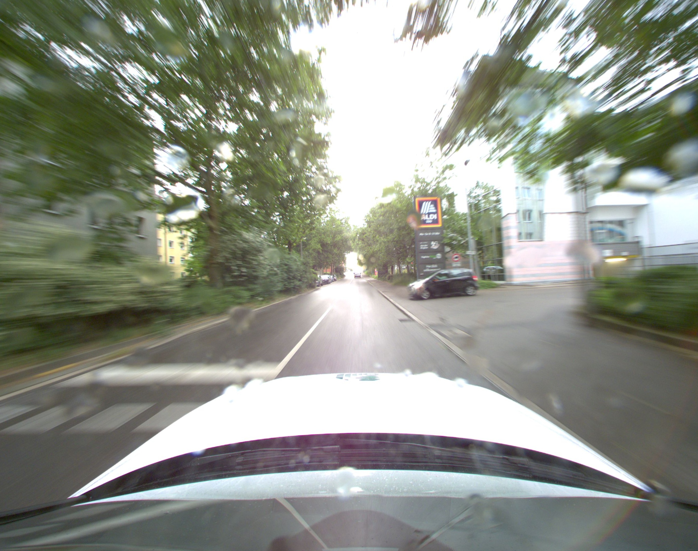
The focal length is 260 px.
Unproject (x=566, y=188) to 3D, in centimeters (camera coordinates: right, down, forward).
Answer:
(494, -196, 608)

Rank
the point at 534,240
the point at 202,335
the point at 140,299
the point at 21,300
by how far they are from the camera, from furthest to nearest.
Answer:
1. the point at 534,240
2. the point at 202,335
3. the point at 140,299
4. the point at 21,300

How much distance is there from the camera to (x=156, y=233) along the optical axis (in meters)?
21.5

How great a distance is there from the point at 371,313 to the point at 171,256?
48.6m

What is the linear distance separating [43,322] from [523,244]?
79.9 feet

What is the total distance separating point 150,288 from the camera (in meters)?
6.45

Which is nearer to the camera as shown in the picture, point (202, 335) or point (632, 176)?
point (632, 176)

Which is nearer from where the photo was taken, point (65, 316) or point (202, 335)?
point (65, 316)

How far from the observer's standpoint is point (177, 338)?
6.67 m

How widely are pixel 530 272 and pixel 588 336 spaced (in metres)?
17.6

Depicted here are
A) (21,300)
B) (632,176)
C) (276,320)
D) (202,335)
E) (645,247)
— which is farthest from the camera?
(645,247)

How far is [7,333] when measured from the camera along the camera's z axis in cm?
405

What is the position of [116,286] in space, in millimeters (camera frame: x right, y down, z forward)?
(-5348, 287, 5883)

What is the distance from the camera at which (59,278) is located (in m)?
4.63

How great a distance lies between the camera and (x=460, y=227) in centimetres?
2152

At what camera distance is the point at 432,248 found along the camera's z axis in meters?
21.2

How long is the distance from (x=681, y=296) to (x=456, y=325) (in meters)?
4.03

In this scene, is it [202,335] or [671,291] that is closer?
[671,291]

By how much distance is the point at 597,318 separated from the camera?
5.85 meters

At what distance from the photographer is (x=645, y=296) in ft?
18.6

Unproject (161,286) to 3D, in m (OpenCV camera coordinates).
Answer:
(-5.07, 0.33, 6.88)

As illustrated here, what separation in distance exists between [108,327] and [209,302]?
11.1 feet

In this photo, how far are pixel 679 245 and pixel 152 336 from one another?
118ft
